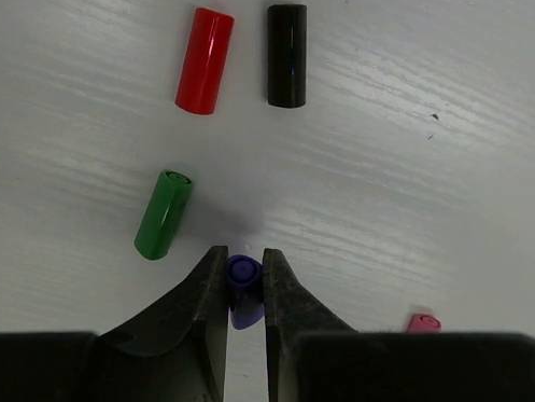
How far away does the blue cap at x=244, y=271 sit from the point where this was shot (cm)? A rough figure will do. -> Approximately 13 centimeters.
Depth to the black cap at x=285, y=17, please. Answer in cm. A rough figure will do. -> Approximately 13 centimeters.
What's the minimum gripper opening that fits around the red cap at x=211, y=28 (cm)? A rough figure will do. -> Approximately 1 centimeter.
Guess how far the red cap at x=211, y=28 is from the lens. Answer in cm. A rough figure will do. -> Approximately 12 centimeters.
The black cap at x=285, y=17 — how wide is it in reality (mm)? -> Approximately 11 millimeters.
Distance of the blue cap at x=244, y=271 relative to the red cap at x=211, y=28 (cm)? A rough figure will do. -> Approximately 7 centimeters.
